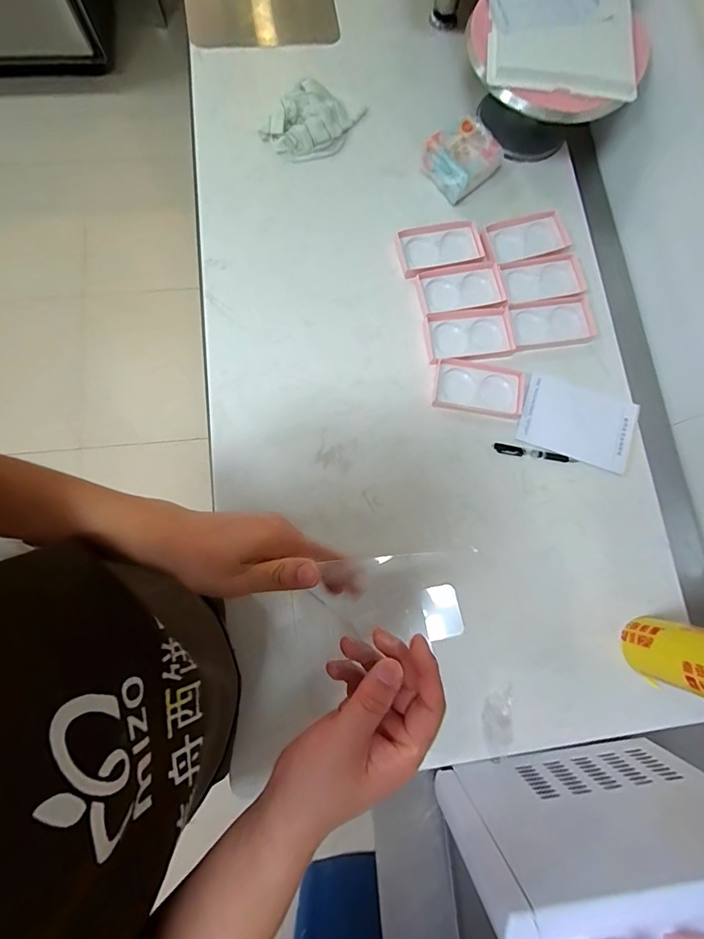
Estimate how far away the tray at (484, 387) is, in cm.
70.2
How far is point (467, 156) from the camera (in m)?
0.743
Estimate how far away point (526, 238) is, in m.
0.753
